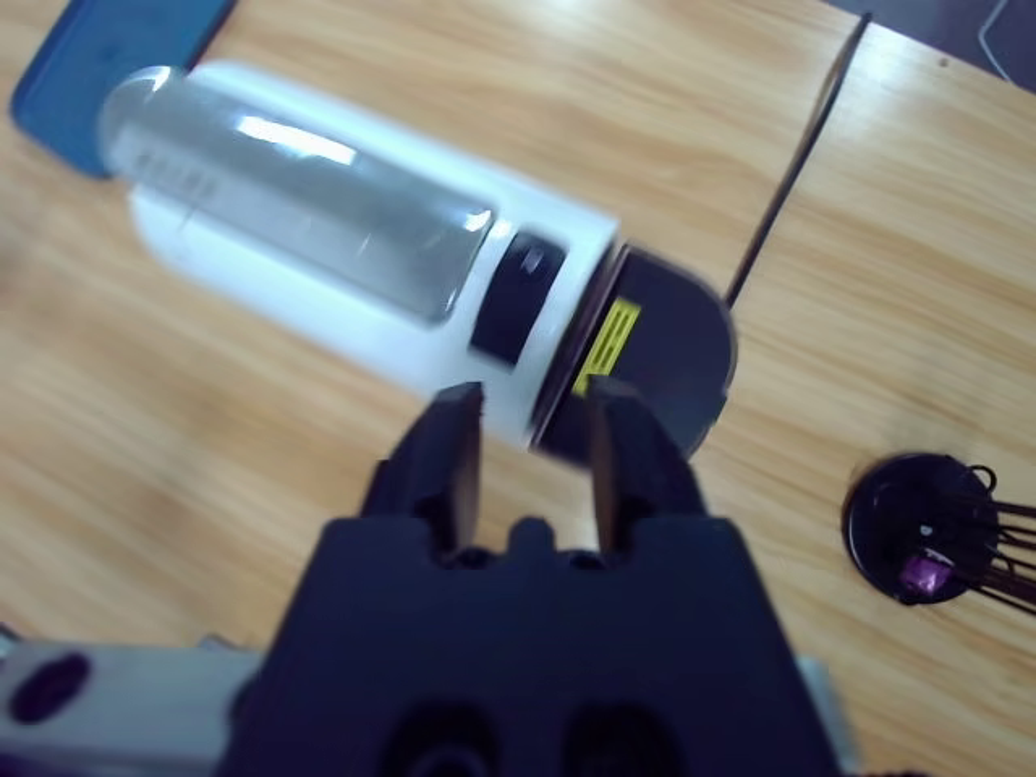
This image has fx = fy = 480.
Physically, the black button is about 4.6 centimetres in length.
A grasp on the black button requires a jaw opening of about 2.0 centimetres.
